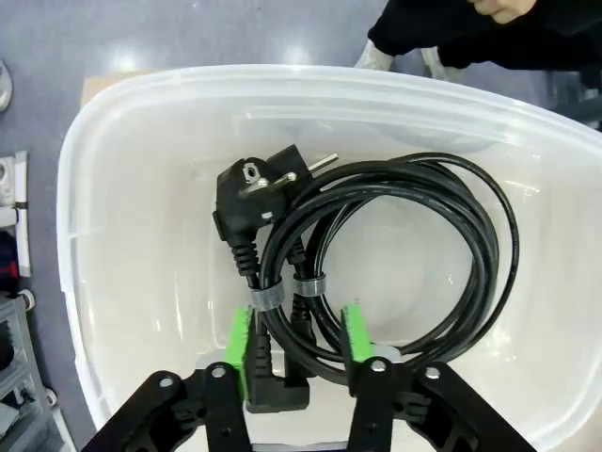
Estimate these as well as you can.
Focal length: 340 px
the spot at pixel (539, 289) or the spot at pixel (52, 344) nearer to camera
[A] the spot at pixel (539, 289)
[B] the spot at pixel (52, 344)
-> A
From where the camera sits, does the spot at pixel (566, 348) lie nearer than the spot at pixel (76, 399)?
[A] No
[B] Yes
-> B
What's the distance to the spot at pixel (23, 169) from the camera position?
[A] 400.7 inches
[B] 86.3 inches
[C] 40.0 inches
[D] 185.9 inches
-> C
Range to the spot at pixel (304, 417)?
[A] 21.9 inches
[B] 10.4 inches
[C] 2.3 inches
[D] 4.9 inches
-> B
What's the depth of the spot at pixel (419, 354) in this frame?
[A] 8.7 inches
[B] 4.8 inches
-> A
